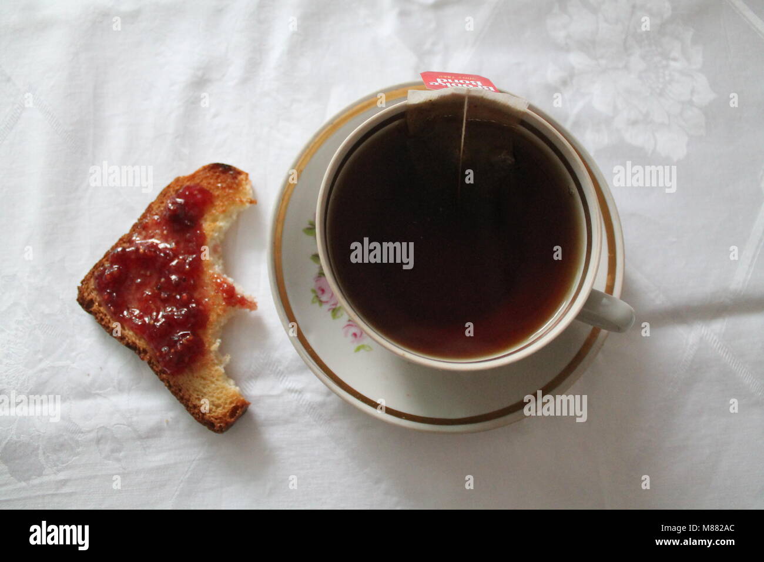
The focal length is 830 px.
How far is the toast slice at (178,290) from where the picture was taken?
0.373m.
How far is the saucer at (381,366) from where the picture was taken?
0.345m.
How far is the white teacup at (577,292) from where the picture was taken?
0.307m.
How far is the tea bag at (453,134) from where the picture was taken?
0.324m.
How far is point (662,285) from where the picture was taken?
0.383m.
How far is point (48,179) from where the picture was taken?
0.396m.
